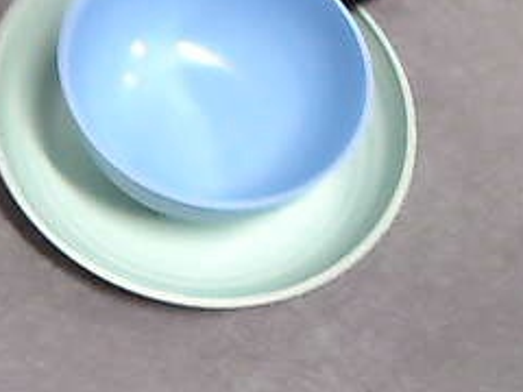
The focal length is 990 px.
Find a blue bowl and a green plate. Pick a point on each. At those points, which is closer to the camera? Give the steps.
Blue bowl: at (216, 79), depth ≈ 50.3 cm
Green plate: at (249, 260), depth ≈ 45.3 cm
Compare the depths: 45.3 < 50.3
Answer: green plate
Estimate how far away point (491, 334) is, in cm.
46.7
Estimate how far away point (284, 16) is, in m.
0.486
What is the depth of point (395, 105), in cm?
51.4
